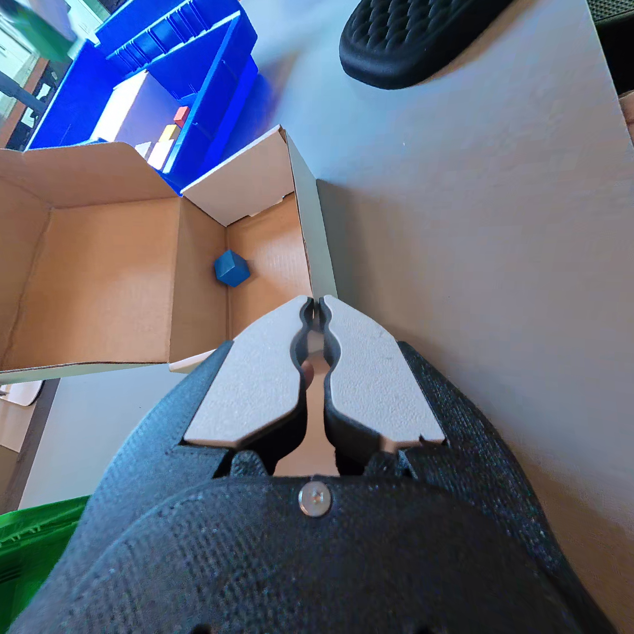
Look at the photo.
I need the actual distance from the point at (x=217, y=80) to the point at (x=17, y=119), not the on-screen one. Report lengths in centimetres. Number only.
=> 177.2
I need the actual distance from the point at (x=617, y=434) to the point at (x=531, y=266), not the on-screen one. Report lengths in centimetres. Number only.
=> 8.2
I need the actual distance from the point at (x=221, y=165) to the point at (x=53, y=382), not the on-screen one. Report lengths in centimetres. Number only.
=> 38.1
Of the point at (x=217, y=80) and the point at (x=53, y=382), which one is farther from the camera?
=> point at (x=53, y=382)
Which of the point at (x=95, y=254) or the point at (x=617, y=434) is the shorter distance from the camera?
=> point at (x=617, y=434)
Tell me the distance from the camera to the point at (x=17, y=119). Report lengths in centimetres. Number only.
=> 125.5
